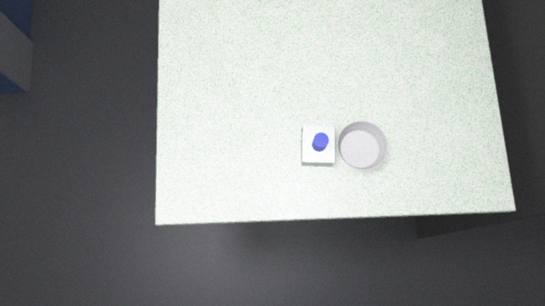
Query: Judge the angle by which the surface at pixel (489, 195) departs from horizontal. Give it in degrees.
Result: 0
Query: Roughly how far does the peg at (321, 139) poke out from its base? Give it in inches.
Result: 1.7
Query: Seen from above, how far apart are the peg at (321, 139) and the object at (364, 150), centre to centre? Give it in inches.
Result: 4.0
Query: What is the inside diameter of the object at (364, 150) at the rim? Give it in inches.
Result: 4.6
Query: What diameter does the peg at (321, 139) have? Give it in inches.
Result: 1.4
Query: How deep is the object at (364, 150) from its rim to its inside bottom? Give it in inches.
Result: 1.4
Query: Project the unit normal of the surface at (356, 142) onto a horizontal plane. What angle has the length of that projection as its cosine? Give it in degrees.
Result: 90
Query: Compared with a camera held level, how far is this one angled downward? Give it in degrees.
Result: 76
